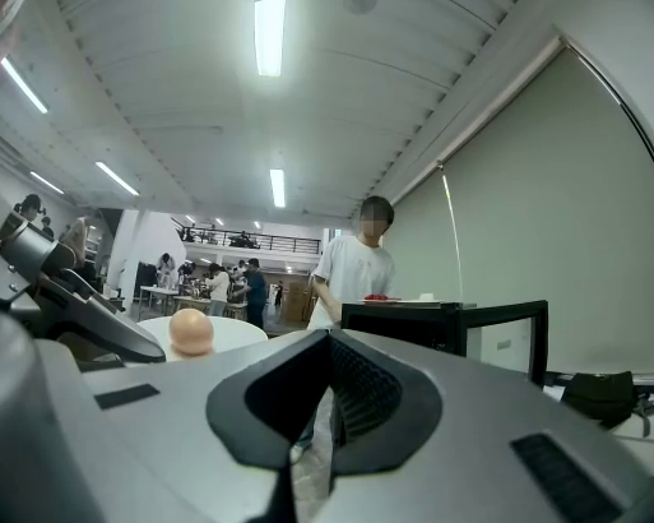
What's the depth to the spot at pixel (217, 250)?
I'd estimate 4.37 m.

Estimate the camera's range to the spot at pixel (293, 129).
The camera is 1.89 m from the spot at pixel (293, 129).

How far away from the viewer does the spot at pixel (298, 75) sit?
Looks like 1.24 m.

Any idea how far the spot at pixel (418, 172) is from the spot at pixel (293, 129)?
Best guess: 1.61 m.

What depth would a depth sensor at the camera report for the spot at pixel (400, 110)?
Roughly 1.54 m.

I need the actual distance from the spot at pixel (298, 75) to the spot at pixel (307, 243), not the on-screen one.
Somewhere around 3.56 m.

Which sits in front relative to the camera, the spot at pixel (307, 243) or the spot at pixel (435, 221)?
Looks like the spot at pixel (435, 221).

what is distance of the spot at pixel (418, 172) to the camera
The depth is 2.09 m.

